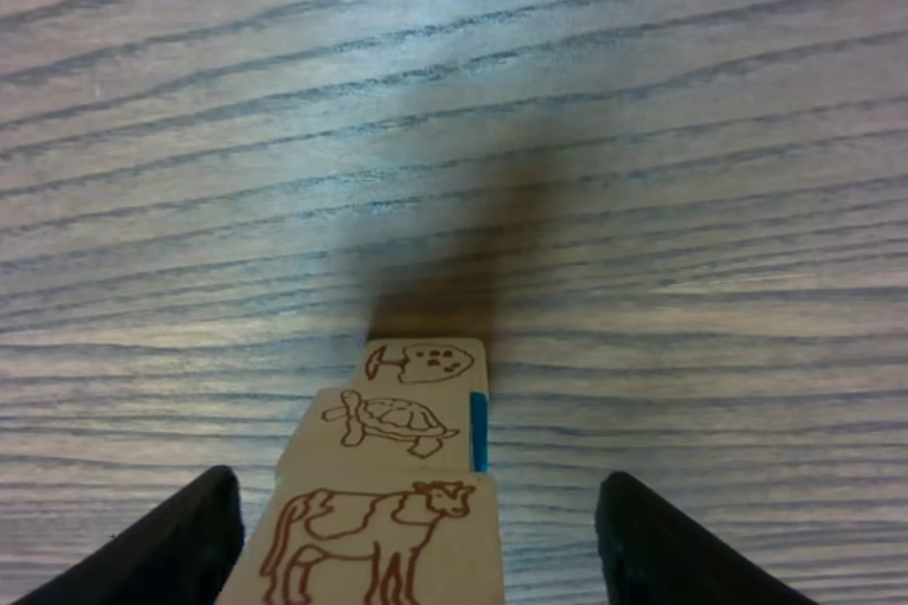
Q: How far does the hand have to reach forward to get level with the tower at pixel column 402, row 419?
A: 9 millimeters
